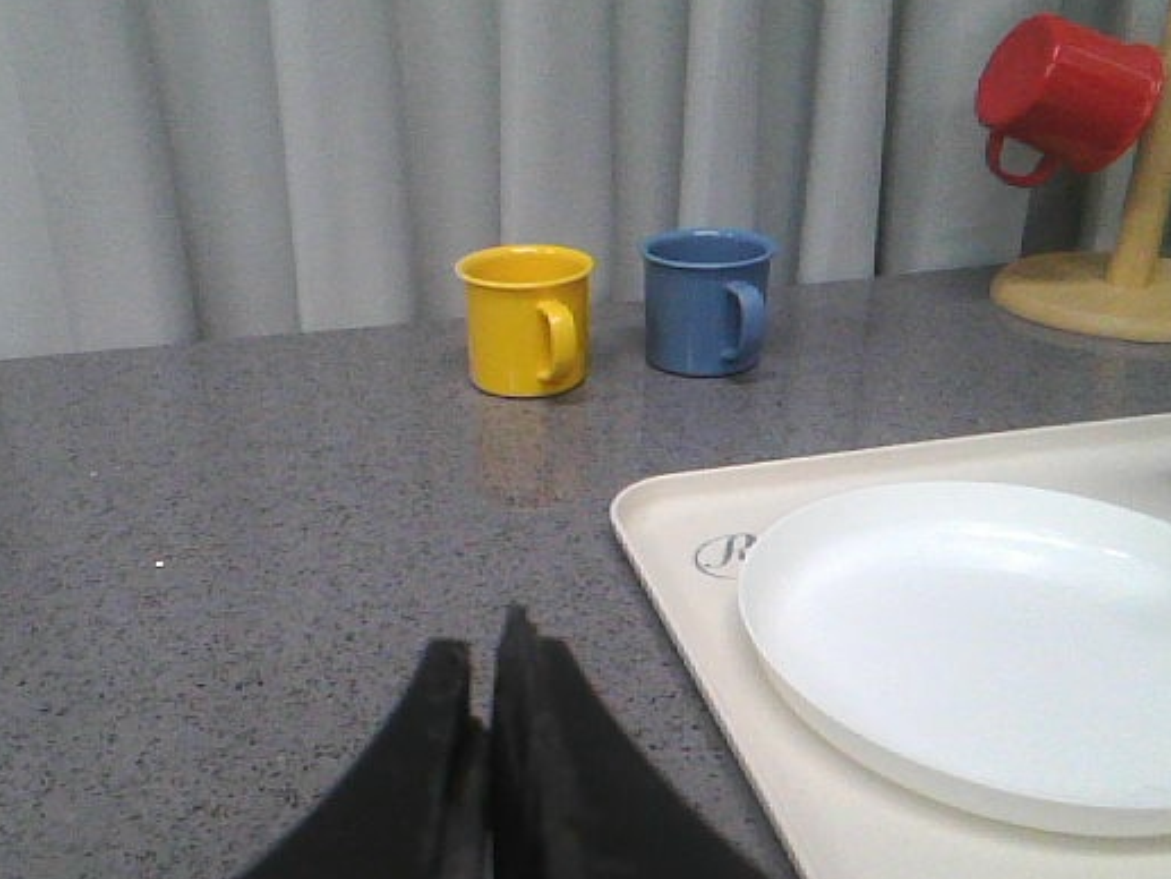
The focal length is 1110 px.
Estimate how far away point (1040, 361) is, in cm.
63.1
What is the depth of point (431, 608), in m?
0.429
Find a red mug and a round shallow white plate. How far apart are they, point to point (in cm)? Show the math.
Red mug: pixel (1072, 91), depth ≈ 61.6 cm
Round shallow white plate: pixel (1006, 646), depth ≈ 38.7 cm
Gap across the image ≈ 30.2 cm
Depth gap = 61.6 − 38.7 = 22.9 cm
Straight-line distance = √(gap across the image² + depth gap²) = √(30.2² + 22.9²) = 37.9 cm
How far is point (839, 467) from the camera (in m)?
0.506
